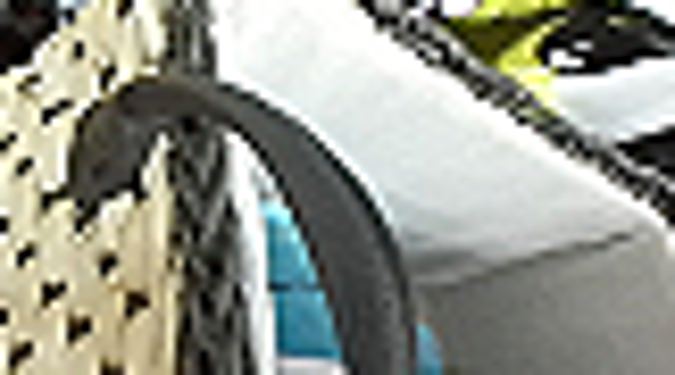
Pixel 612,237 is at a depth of 457 millimetres.
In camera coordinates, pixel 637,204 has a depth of 435 millimetres.
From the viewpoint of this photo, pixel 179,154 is 189 millimetres away.
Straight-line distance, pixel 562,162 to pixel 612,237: 98 millimetres.
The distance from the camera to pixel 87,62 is 232 millimetres.
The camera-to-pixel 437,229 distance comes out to 426 millimetres.
